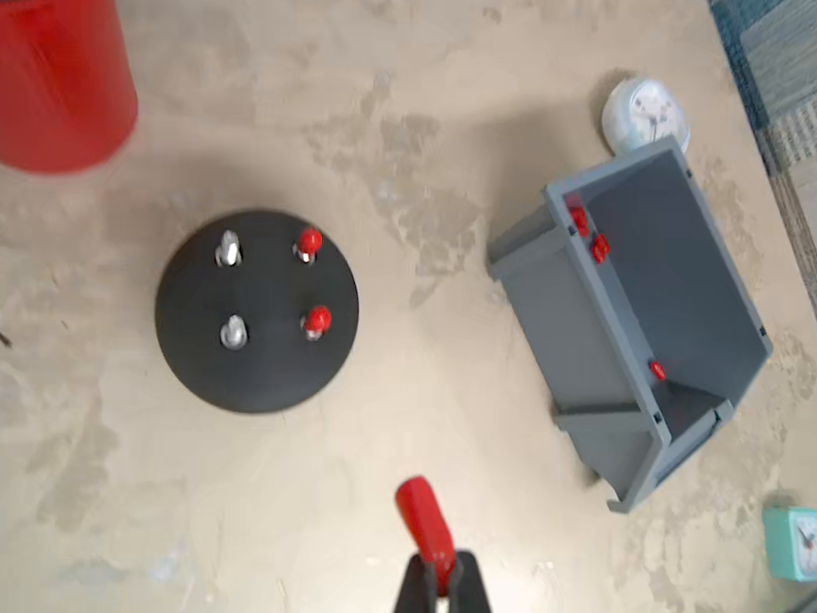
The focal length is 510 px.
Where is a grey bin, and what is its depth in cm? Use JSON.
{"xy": [664, 306], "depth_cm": 49.3}
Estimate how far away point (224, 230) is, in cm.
27.7
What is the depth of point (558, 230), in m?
0.367
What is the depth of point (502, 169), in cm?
49.8
